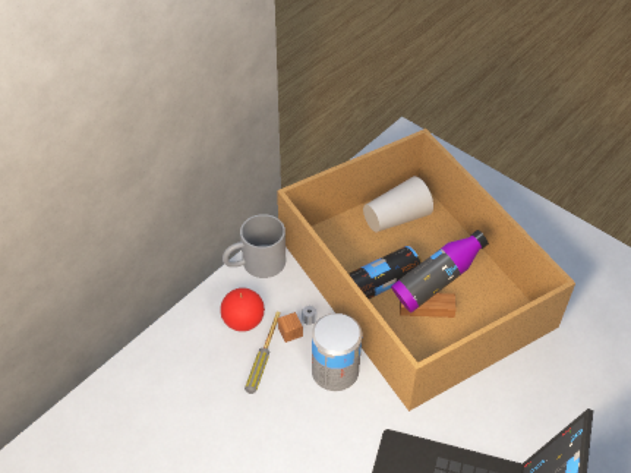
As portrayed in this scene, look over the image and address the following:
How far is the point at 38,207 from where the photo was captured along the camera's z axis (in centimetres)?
161.6

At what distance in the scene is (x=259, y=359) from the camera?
1370 mm

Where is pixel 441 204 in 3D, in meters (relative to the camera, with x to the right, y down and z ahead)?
(0.229, -0.059, 1.603)

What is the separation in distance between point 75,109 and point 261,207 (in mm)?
746

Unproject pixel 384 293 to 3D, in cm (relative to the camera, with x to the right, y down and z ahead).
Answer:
(11.5, 9.5, 147.2)

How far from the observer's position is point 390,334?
4.194ft

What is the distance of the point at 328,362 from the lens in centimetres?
129.0

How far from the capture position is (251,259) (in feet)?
4.811

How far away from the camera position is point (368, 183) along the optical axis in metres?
1.570

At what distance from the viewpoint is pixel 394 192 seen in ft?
5.018

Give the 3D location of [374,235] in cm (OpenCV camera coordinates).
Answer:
(10.3, -0.3, 155.5)

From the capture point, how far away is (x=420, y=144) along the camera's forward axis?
1.573 m

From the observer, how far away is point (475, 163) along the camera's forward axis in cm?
167.7
